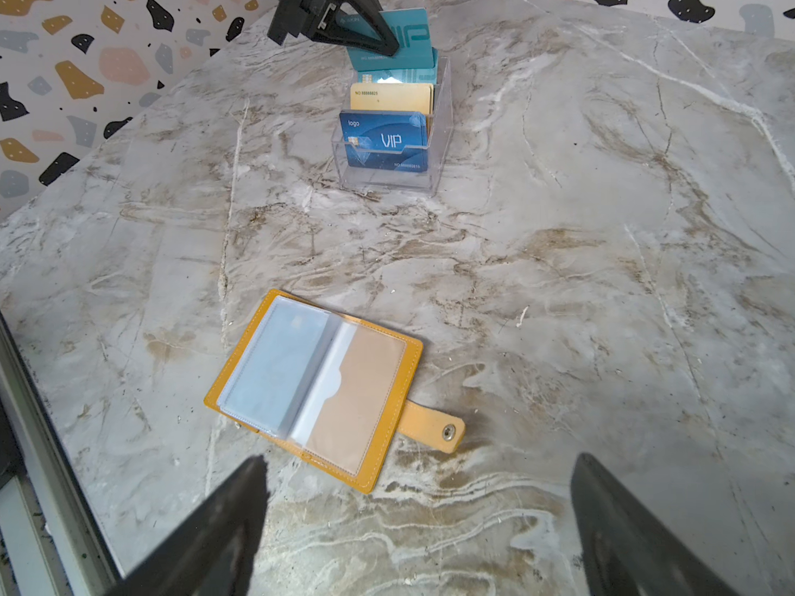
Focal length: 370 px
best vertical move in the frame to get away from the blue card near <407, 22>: down
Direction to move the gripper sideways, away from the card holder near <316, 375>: right.
